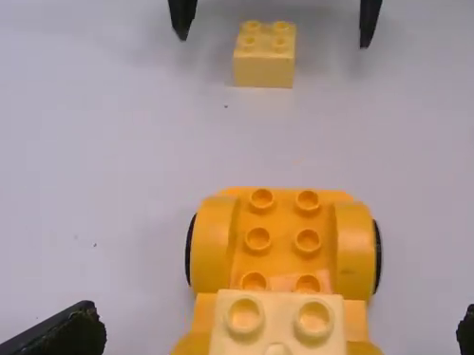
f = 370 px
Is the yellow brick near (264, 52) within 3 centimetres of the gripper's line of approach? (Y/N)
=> N.
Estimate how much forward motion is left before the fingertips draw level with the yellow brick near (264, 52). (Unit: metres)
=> Roughly 0.137 metres.
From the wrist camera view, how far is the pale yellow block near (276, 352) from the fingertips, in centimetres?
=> Roughly 1.1 centimetres.
